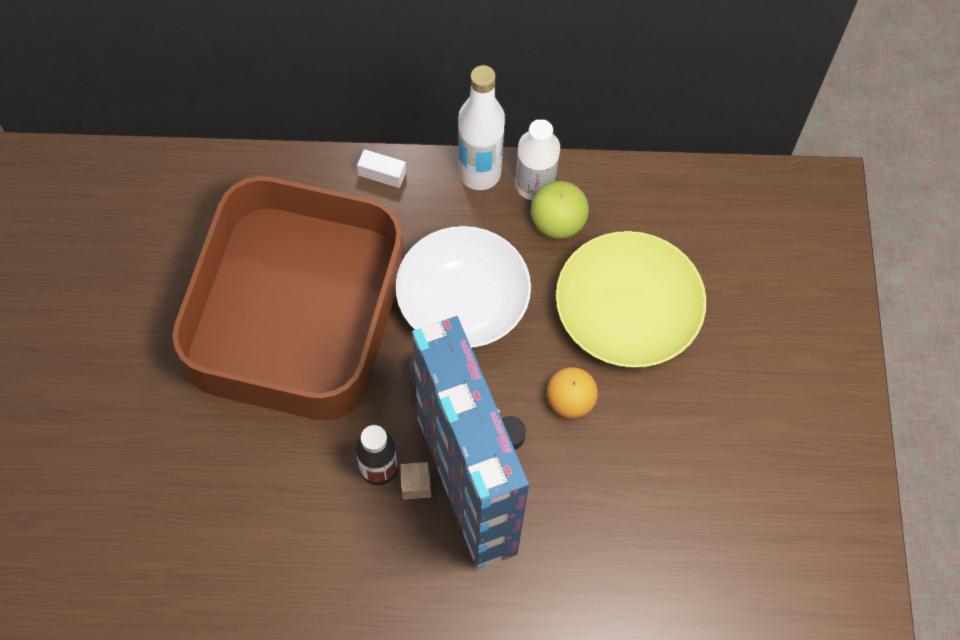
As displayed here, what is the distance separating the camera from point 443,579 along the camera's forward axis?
166.6 cm

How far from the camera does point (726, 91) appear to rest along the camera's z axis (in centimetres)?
223.5

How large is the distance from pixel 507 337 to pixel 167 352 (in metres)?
0.445

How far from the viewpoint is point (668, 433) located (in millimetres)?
1750

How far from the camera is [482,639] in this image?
5.370 ft

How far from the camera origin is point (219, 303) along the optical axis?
1.811 metres

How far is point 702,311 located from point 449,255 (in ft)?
1.127

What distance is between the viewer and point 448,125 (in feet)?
7.701

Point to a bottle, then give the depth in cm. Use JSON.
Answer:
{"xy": [536, 159], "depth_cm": 179.6}

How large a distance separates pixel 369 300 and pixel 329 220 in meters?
0.133

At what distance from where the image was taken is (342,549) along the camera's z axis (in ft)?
5.510

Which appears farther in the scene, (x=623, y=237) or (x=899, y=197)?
(x=899, y=197)

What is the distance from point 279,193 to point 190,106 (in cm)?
56.6

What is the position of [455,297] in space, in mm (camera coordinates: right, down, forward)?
(-33, -30, 1820)

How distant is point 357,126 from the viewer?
2.357m

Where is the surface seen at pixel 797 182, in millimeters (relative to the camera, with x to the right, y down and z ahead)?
(443, -192, 1908)

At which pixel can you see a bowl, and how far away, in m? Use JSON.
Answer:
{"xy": [464, 283], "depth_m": 1.829}

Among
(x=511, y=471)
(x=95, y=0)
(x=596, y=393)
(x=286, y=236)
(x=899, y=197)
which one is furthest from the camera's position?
(x=899, y=197)

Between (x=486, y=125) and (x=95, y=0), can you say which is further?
(x=95, y=0)
